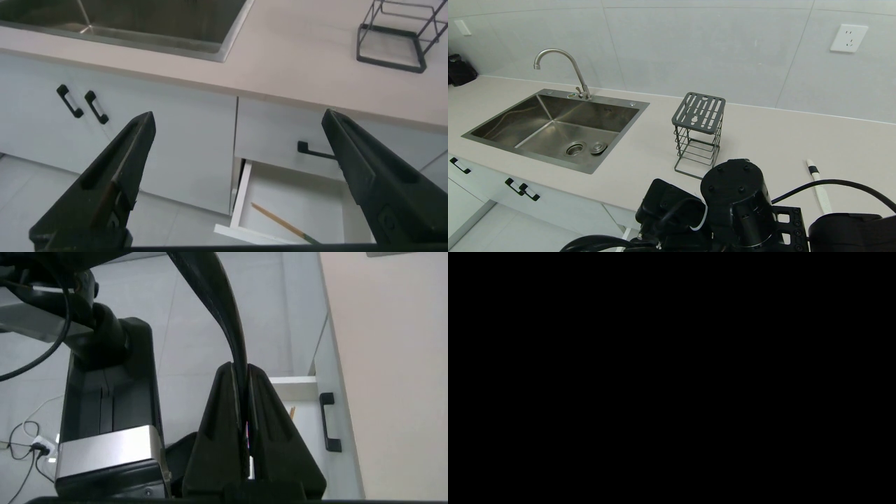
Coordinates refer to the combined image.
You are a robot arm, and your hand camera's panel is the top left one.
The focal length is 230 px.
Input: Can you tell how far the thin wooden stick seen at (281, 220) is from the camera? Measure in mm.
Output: 628
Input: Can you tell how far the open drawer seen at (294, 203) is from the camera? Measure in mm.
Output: 659
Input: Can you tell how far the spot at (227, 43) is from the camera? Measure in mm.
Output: 430
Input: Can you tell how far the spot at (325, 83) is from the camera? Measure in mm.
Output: 360
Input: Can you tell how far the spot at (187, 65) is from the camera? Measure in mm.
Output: 380
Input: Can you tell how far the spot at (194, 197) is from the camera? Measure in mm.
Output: 791
